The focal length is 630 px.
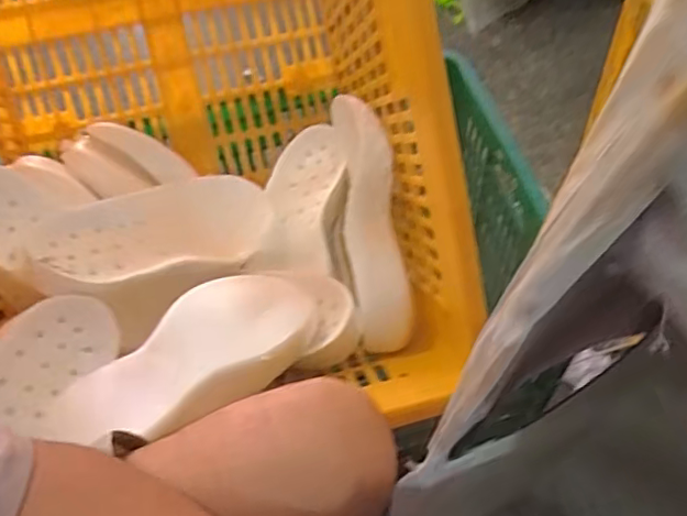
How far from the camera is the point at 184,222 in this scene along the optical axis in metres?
0.696

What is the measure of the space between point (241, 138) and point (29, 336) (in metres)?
0.430

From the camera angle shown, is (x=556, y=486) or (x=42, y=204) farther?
(x=42, y=204)

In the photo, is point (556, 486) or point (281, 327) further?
point (281, 327)

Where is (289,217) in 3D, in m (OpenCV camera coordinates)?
(-0.067, -0.051, 0.784)

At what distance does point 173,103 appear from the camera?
0.858 m

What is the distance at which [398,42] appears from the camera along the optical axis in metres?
0.591

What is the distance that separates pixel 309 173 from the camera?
0.831 m

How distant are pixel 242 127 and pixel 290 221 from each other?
0.220 metres

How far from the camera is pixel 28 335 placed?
54.8 cm

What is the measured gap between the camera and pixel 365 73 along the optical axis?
755 millimetres

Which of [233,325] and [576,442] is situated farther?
[233,325]

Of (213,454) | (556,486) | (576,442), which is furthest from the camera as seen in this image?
(556,486)

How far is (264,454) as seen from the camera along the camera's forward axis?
0.324 meters

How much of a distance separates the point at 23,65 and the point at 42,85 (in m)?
0.032

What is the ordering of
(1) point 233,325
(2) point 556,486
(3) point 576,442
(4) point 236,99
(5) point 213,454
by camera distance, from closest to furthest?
(5) point 213,454 → (3) point 576,442 → (2) point 556,486 → (1) point 233,325 → (4) point 236,99

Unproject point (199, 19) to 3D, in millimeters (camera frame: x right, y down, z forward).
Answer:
(-193, -320, 844)

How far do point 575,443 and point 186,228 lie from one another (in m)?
0.446

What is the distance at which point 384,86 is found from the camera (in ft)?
2.170

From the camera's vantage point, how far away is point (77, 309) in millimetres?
574

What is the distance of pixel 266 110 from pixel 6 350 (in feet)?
1.653

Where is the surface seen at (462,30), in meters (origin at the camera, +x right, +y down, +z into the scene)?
(0.322, -0.618, 1.709)

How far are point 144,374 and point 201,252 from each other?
0.177 metres
